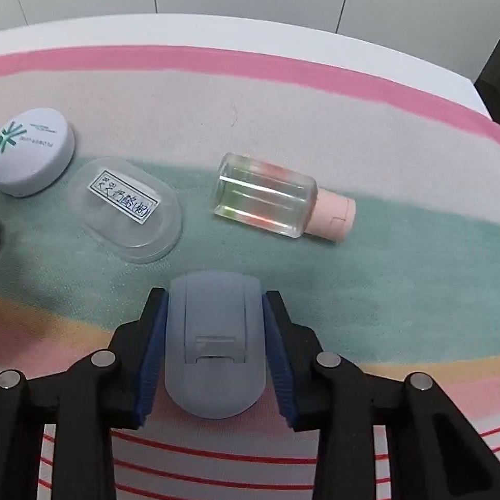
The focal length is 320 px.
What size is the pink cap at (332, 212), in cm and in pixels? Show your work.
True span ≈ 2.0 cm
Opposite edges: (325, 238), (339, 194)
Span in pixels = √((339 - 325)² + (238 - 194)²) = 46 px
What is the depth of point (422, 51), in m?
0.605
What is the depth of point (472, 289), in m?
0.127
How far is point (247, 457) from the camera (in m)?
0.099
